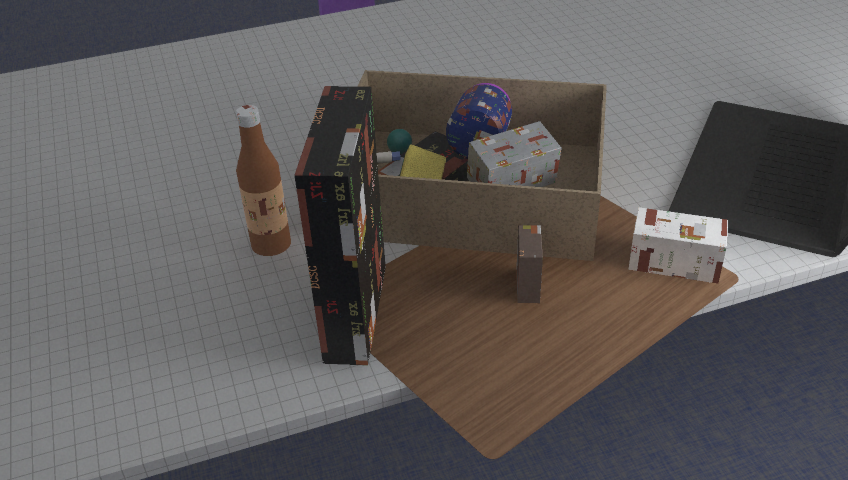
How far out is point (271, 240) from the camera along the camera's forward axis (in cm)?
132.8

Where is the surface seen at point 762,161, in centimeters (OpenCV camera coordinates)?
(54.7, -12.7, 146.8)

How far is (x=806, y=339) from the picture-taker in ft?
6.905

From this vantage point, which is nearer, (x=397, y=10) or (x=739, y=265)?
(x=739, y=265)

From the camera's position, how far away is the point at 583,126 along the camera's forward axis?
1.514 meters

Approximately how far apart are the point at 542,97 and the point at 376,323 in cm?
50.8

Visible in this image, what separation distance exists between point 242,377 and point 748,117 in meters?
0.975

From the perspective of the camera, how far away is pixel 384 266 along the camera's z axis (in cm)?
130.1

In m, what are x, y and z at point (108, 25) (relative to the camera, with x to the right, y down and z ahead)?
(-1.222, -0.831, 3.520)

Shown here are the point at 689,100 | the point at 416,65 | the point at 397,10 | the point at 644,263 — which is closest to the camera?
the point at 644,263

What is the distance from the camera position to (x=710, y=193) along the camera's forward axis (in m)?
1.408

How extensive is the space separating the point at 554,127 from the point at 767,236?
39.2cm

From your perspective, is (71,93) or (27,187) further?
(71,93)

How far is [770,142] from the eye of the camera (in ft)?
4.953

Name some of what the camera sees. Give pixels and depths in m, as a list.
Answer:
- bottle [261,188]: 1.269 m

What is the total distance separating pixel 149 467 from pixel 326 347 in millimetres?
253

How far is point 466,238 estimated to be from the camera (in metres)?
1.327

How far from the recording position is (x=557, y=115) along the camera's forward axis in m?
1.510
